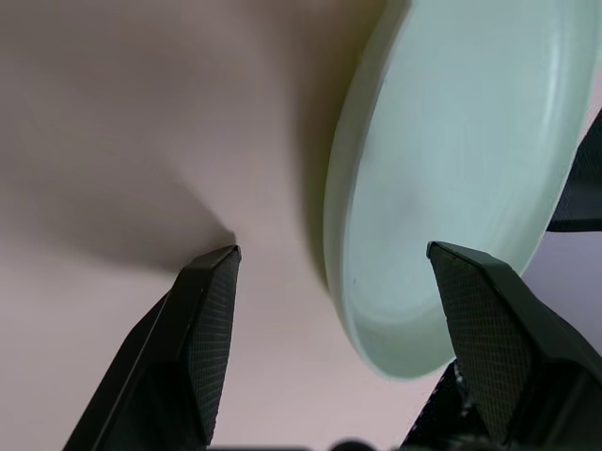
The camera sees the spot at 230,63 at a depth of 0.088 m.
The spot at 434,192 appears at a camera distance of 0.149 m.
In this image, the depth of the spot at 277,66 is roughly 0.096 m.
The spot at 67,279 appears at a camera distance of 0.083 m.
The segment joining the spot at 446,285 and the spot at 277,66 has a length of 0.073 m.
